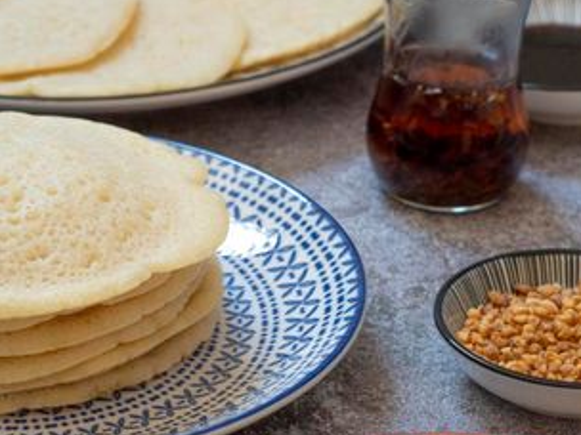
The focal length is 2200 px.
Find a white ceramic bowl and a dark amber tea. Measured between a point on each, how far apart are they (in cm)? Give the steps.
White ceramic bowl: pixel (570, 275), depth ≈ 74.2 cm
Dark amber tea: pixel (448, 130), depth ≈ 79.7 cm
Offset across the image ≈ 6.4 cm
Depth offset = 79.7 − 74.2 = 5.5 cm
Straight-line distance = √(offset across the image² + depth offset²) = √(6.4² + 5.5²) = 8.4 cm
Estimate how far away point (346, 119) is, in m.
0.903
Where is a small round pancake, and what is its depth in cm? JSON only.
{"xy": [16, 216], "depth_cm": 67.1}
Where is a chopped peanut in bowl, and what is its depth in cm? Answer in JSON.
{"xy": [574, 334], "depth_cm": 70.6}
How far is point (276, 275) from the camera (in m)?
0.750
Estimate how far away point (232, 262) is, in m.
0.761
